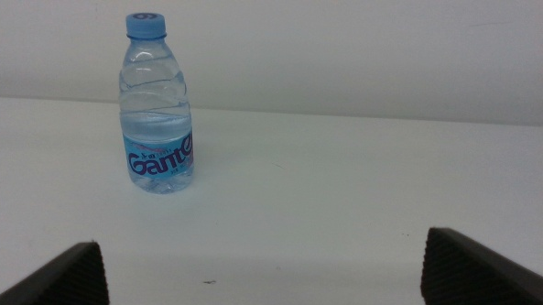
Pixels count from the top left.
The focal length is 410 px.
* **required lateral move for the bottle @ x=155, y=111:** left
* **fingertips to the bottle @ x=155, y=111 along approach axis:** 26.0 cm
